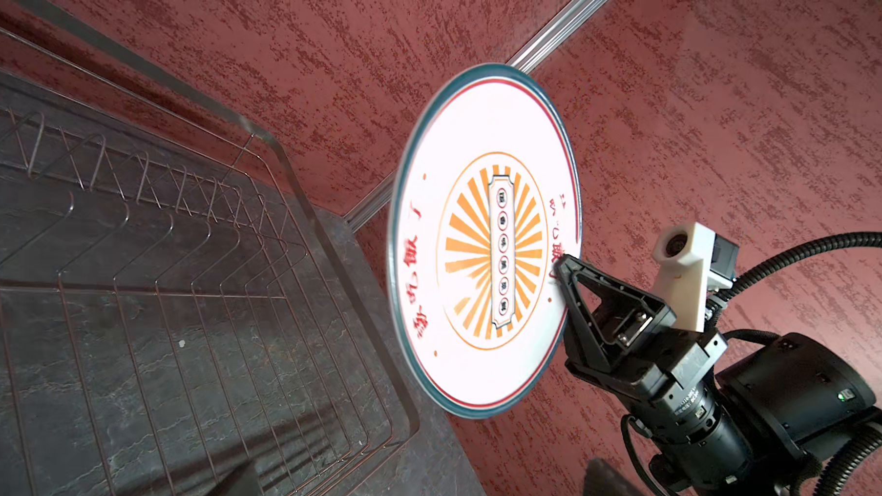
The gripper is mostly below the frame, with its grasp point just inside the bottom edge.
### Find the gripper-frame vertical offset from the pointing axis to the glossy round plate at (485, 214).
4.0 centimeters up

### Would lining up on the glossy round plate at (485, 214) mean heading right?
yes

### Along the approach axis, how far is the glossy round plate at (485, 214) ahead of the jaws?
approximately 12.2 centimeters

